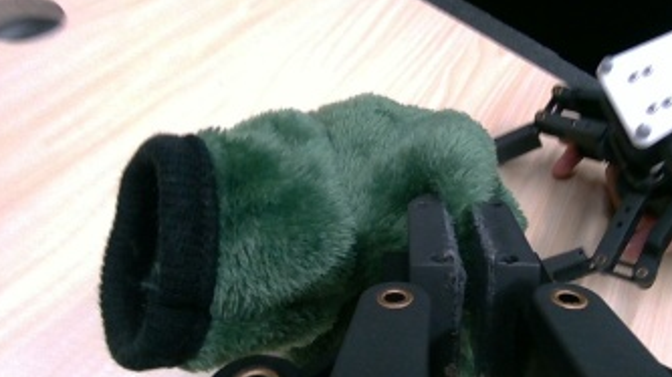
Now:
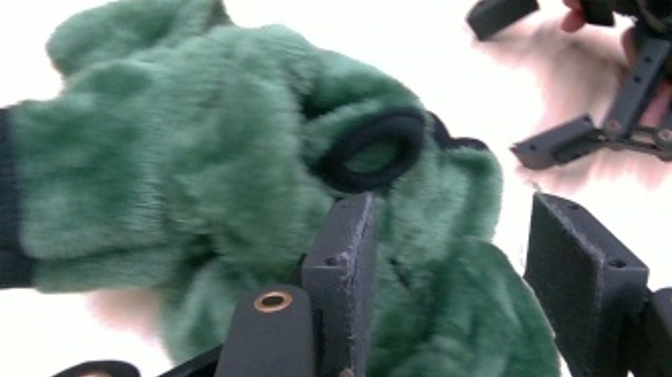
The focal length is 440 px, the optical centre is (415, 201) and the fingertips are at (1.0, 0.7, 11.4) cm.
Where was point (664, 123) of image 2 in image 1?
[641, 262]
